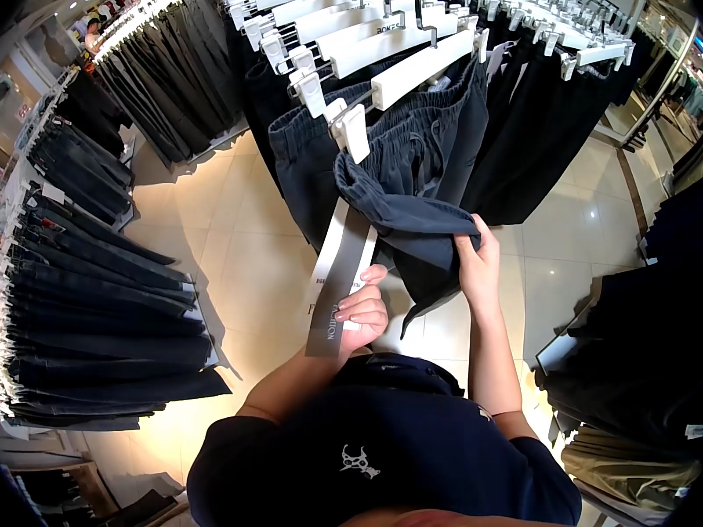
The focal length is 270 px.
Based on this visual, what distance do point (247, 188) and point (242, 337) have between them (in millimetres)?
921

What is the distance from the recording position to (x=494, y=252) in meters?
0.287

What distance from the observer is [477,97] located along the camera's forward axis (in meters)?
0.341

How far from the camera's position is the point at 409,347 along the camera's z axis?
1299 millimetres

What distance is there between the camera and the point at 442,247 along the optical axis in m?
0.308

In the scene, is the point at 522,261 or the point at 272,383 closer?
the point at 272,383

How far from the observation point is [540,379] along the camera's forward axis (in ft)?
3.599

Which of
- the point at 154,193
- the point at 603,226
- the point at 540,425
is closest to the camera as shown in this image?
the point at 540,425

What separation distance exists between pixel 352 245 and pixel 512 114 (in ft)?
1.561

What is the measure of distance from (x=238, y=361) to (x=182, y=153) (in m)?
1.450

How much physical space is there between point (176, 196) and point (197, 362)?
4.192ft

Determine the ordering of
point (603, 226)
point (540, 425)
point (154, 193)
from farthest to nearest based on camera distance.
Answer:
point (154, 193), point (603, 226), point (540, 425)

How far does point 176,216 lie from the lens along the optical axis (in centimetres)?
170.1

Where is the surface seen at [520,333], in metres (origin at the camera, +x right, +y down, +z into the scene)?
(0.925, 0.397, 1.237)

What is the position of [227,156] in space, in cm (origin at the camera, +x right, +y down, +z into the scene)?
(-90.8, -77.1, 171.5)

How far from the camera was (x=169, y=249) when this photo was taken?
1640 mm

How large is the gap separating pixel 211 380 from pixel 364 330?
122.2 centimetres

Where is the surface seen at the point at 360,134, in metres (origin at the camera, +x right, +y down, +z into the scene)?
(0.008, -0.109, 0.211)

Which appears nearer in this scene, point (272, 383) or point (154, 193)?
point (272, 383)

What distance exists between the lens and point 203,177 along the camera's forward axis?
172.9cm

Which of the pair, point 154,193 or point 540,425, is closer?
point 540,425

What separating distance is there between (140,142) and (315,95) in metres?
2.899

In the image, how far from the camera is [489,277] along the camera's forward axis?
28.8cm
